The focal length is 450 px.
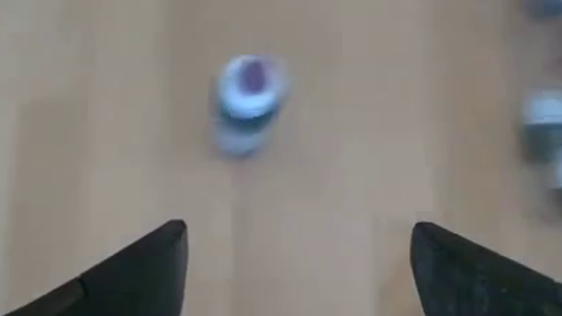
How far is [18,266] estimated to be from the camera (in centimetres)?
25.9

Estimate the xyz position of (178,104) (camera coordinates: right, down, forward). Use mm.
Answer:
(-68, -35, 295)

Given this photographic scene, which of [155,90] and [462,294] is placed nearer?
[462,294]

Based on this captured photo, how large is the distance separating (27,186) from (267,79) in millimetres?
170

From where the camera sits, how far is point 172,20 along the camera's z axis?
1.003 ft

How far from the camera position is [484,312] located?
79mm

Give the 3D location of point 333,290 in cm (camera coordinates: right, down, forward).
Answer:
(3.3, 8.4, 28.7)

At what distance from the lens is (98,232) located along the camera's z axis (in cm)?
27.1

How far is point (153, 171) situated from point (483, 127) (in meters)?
0.229

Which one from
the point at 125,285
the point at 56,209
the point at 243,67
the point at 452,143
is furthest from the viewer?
the point at 452,143

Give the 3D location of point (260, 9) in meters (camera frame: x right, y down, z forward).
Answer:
(-0.015, -0.104, 0.318)

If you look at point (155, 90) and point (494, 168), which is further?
point (494, 168)

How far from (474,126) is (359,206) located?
10.3 centimetres

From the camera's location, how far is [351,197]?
0.301m

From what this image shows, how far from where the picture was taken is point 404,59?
0.328 meters

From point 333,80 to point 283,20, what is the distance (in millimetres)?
55

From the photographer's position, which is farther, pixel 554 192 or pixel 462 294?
pixel 554 192

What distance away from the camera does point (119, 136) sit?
28.5cm

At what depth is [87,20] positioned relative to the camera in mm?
296

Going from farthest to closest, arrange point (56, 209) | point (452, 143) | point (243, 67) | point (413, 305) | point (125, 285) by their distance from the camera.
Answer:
point (452, 143) > point (413, 305) > point (56, 209) > point (243, 67) > point (125, 285)

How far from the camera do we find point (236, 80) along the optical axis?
21.4 cm

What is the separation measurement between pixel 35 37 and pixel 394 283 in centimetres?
28.5
